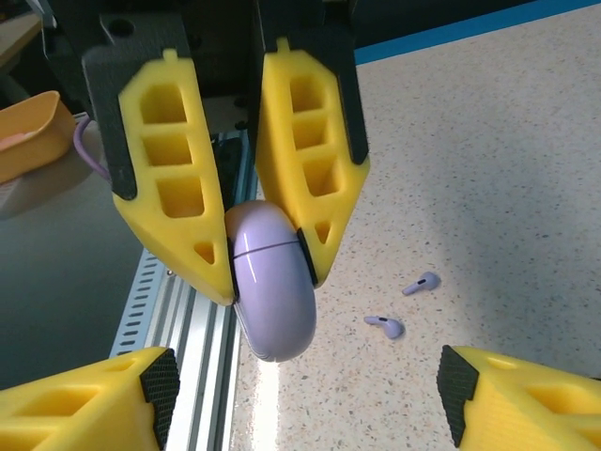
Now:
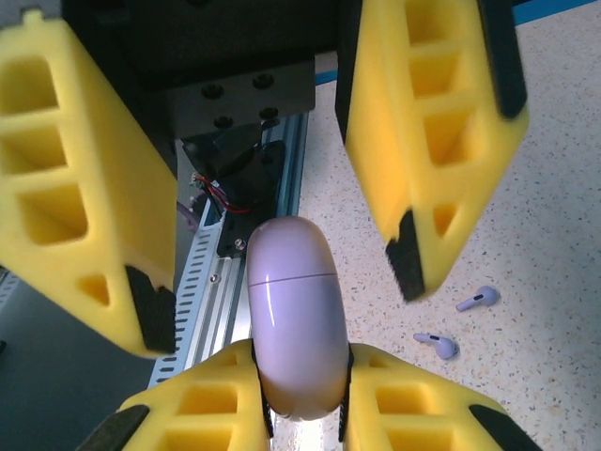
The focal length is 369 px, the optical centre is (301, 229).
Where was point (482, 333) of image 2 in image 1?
[425, 314]
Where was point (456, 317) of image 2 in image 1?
[402, 300]
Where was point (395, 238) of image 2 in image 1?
moved
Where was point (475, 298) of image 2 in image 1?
[419, 282]
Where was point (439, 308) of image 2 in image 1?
[386, 293]
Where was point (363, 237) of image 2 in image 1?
hidden
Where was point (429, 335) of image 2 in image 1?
[378, 318]
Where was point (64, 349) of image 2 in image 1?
[5, 350]
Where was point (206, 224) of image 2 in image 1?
hidden
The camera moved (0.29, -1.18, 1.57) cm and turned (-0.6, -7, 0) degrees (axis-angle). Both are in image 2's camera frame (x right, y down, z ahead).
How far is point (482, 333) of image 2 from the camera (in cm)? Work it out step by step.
Match in image 1: (425, 314)
Lens distortion: small
With the camera's turn undone = (425, 314) rotated by (0.6, 7, 0) degrees = (477, 314)
Shift in y = 314 - 333 = -19 px
Pixels from centre = 314 - 229 = 85 px
Depth = (focal length * move down - pixels from centre * move ahead) / shift = (369 * (-1.18) - 85 * 1.57) / (-19) = (-435.42 - 133.45) / (-19) = -568.87 / (-19) = 29.9 cm
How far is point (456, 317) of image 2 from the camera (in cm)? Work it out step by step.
Match in image 1: (402, 300)
Lens distortion: small
With the camera's turn undone = (402, 300) rotated by (0.6, 7, 0) degrees = (452, 299)
Shift in y = 299 - 317 = -18 px
Pixels from centre = 299 - 229 = 70 px
Depth = (focal length * move down - pixels from centre * move ahead) / shift = (369 * (-1.18) - 70 * 1.57) / (-18) = (-435.42 - 109.9) / (-18) = -545.32 / (-18) = 30.3 cm
